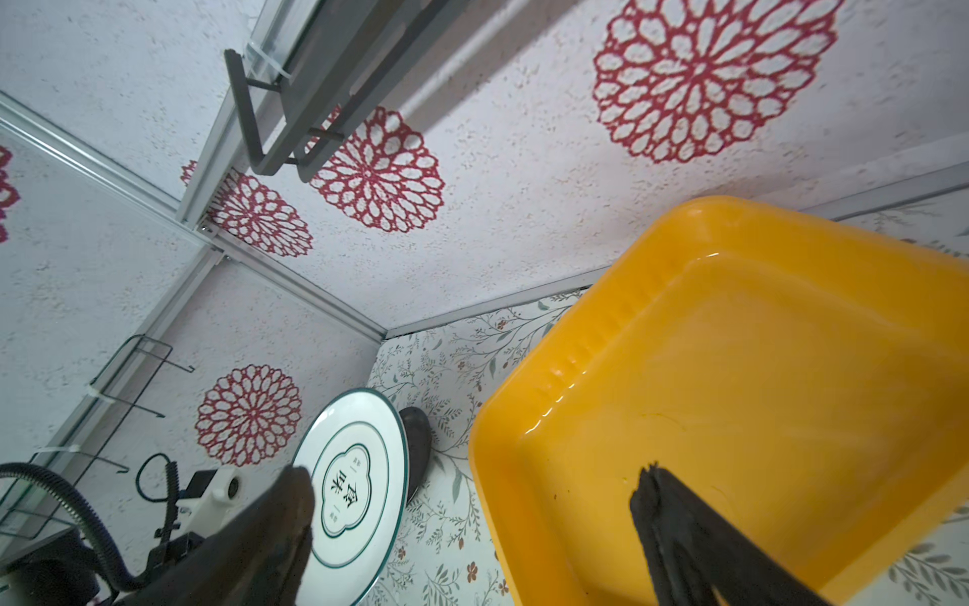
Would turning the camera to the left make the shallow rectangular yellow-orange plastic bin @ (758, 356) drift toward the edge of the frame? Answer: yes
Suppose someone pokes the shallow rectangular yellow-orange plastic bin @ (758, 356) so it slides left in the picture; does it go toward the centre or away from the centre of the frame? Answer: toward the centre
